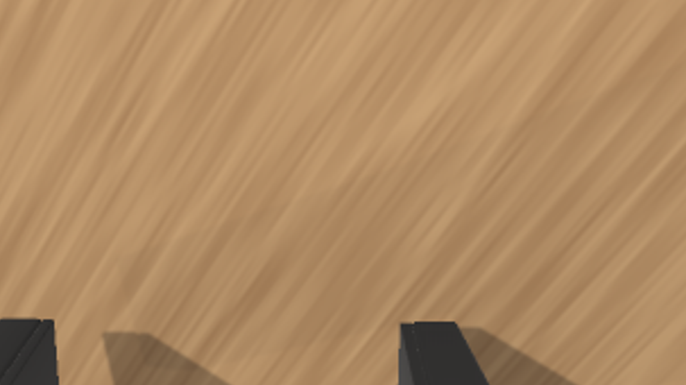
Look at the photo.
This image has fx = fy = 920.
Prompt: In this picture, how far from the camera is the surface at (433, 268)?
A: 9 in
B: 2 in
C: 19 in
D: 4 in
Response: D

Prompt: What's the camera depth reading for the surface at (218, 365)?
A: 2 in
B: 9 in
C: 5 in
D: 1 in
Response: C

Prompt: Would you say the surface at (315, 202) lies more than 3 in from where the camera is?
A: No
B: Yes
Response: B

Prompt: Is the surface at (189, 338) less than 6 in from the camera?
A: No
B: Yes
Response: B

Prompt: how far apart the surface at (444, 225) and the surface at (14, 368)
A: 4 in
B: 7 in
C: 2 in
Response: C

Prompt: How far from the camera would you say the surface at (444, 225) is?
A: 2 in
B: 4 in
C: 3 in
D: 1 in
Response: B

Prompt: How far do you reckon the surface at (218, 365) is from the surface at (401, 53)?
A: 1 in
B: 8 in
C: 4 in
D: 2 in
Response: D

